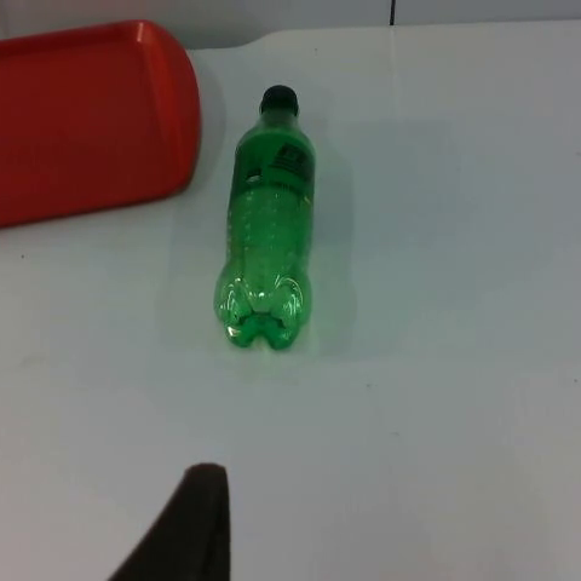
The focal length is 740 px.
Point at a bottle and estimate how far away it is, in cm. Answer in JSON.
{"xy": [264, 287], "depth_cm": 45.4}
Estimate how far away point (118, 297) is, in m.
0.522
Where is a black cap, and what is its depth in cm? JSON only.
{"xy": [280, 97], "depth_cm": 59.5}
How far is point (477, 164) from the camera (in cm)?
59.3
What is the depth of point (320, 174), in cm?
59.5
